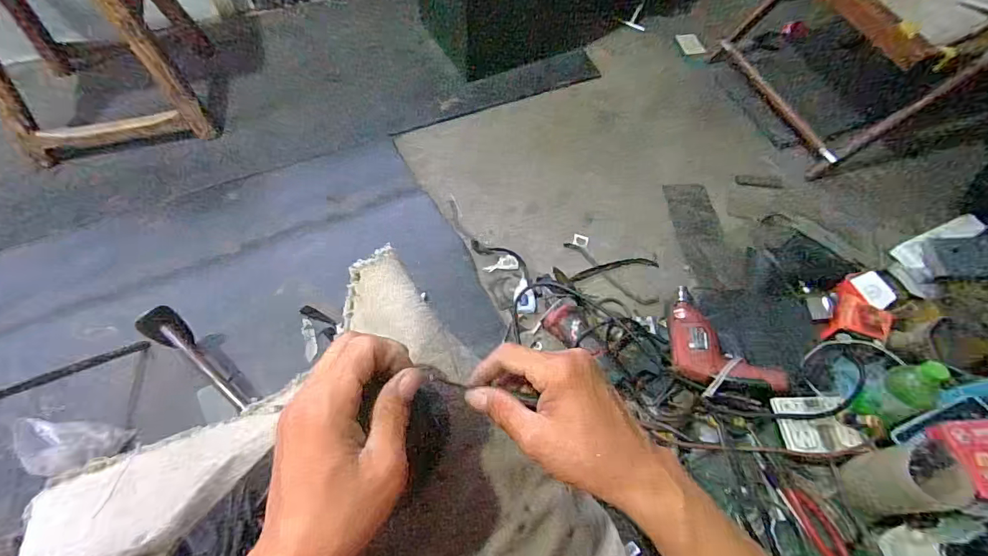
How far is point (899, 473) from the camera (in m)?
0.589
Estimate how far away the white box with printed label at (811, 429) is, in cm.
67.7
